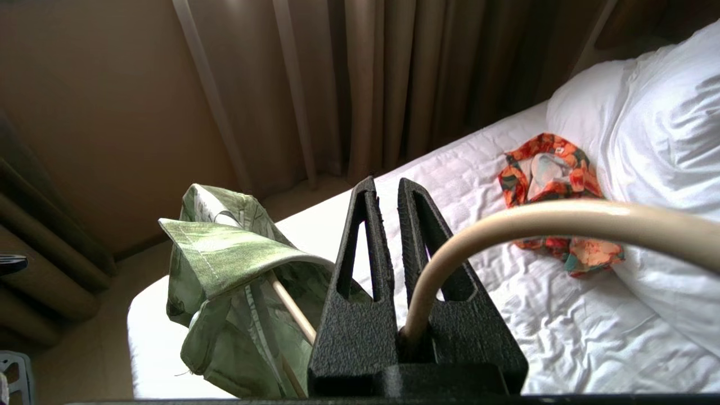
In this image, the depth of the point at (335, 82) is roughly 1.82 m.
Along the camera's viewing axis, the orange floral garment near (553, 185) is 0.87 m out.
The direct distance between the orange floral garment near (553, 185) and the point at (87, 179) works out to 1.64 m.
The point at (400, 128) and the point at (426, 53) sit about 0.39 m from each other.
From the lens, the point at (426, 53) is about 1.67 m away.
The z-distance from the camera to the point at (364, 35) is 1.51 m.
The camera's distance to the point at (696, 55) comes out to 0.80 m.
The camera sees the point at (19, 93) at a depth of 1.16 m.
